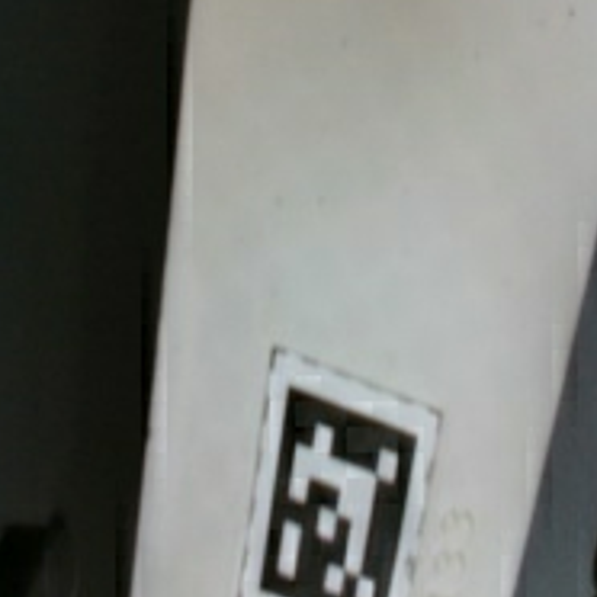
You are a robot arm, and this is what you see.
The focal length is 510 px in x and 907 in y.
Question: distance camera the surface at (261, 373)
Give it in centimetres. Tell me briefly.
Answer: 7.4 centimetres or so.

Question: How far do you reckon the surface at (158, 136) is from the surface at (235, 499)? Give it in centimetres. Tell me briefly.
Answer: Looks like 4.8 centimetres.

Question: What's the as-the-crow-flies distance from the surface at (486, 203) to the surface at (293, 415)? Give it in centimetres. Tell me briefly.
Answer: The distance is about 3.2 centimetres.

